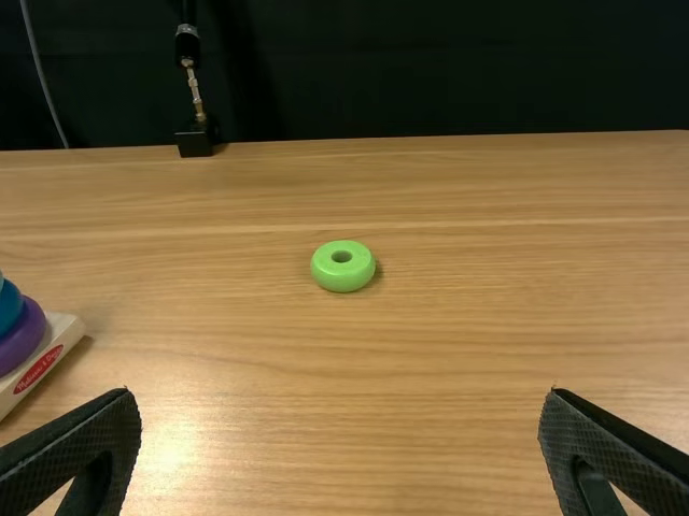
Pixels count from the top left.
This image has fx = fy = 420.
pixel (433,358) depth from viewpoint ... 28.2 centimeters
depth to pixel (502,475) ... 21.8 centimeters
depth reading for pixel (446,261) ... 36.5 centimeters
